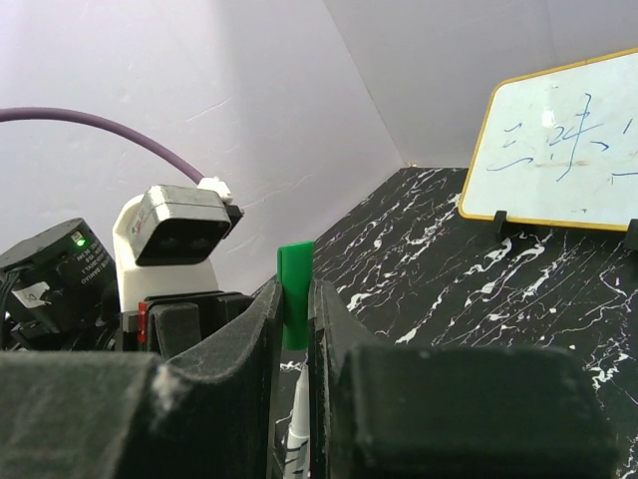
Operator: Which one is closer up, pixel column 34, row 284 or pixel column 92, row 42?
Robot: pixel column 34, row 284
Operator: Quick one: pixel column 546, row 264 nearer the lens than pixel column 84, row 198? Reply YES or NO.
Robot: YES
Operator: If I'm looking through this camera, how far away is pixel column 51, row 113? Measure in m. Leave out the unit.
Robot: 0.233
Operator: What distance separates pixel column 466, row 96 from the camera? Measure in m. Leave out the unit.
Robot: 0.662
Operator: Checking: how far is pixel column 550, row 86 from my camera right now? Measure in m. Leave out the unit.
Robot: 0.502
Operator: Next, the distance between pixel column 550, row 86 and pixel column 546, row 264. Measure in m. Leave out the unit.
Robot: 0.240
